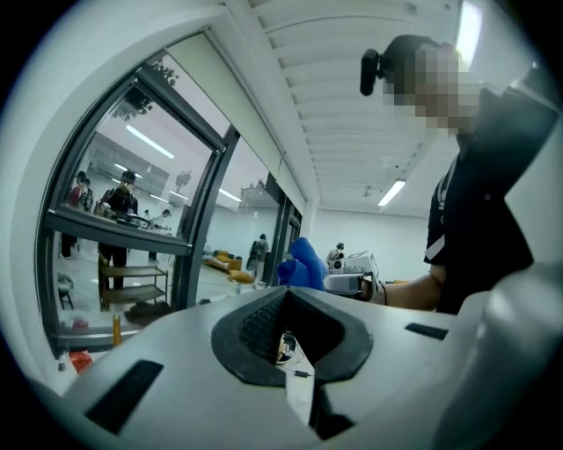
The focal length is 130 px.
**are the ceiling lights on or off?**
they're on

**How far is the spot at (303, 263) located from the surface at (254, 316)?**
Around 4.6 inches, point to point.

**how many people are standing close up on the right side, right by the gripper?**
there's just one person there.

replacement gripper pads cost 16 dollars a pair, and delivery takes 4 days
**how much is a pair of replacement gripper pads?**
16 dollars

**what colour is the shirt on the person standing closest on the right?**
black

